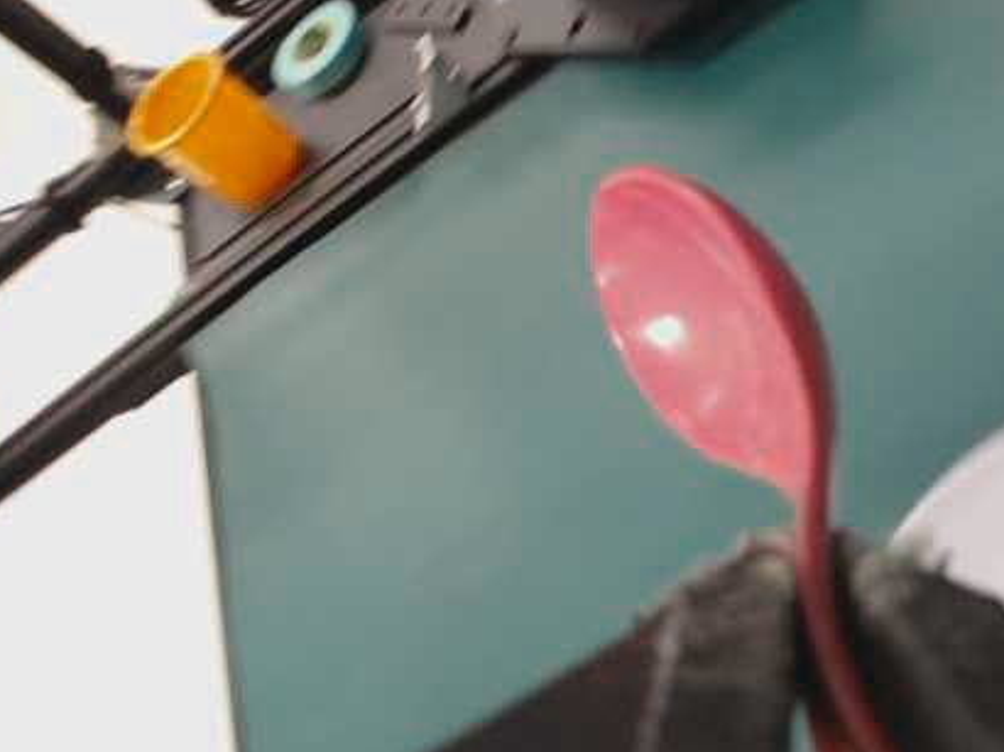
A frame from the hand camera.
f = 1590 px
**Question:** how wide the orange cup is? Use a full sentence.
**Answer:** The width of the orange cup is 5.2cm.

**Question:** Camera distance of the orange cup? Use a full sentence.
**Answer:** In this image, the depth of the orange cup is roughly 74.6cm.

**Question:** Need the orange cup's length. Use a full sentence.
**Answer:** The length of the orange cup is about 8.1cm.

